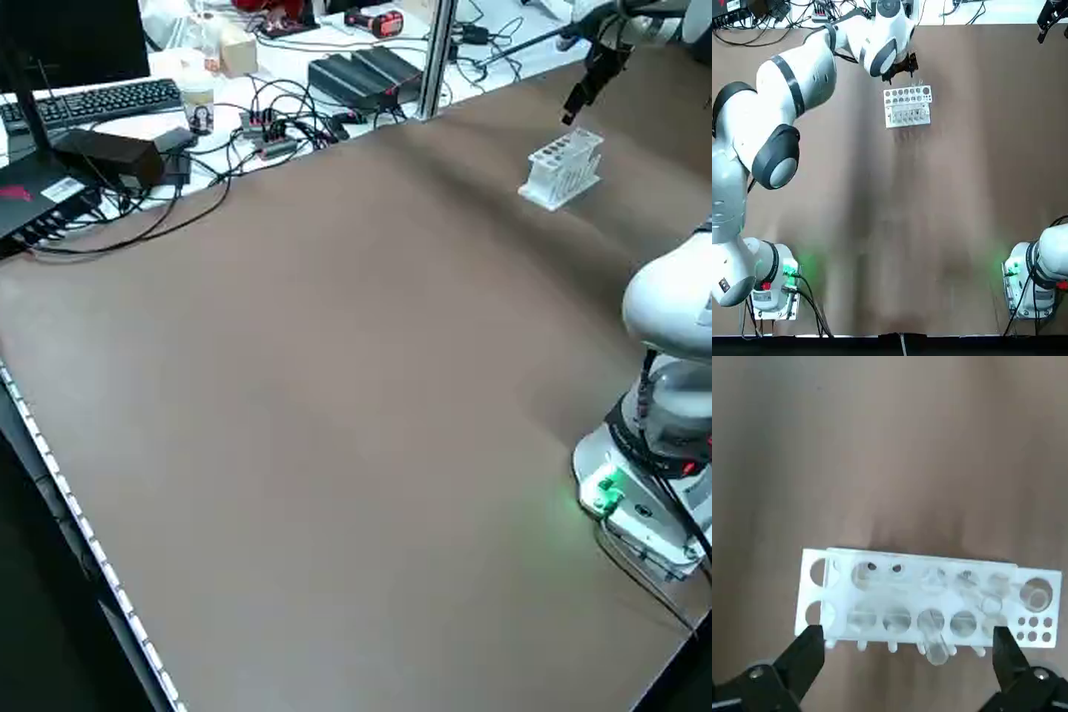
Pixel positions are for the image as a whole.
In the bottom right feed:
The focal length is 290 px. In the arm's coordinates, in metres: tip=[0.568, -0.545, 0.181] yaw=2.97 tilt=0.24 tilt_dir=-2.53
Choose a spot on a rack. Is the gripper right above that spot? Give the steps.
Rack: at (928, 634)
Spot straight below the gripper: (900, 603)
Gap right in the picture ≈ 0.023 m
Gap up in the picture ≈ -0.026 m
Picture right, in the arm's axes = (cos(yaw), sin(yaw)) = (cos(2.97), sin(2.97)) = (-0.985, 0.171)
Picture up, in the arm's axes = (-sin(yaw), cos(yaw)) = (-0.171, -0.985)
Move = gap right × picture right + gap up × picture up = 0.023 × (-0.985, 0.171) + (-0.026) × (-0.171, -0.985) = (-0.018, 0.030) m
New position = tip + move = (0.568, -0.545) + (-0.018, 0.030) = (0.550, -0.515) m
Distance to move = √((-0.018)² + 0.030²) = 0.035 m
Lined up (within 0.02 m)? 0.035 ≥ 0.02, so no
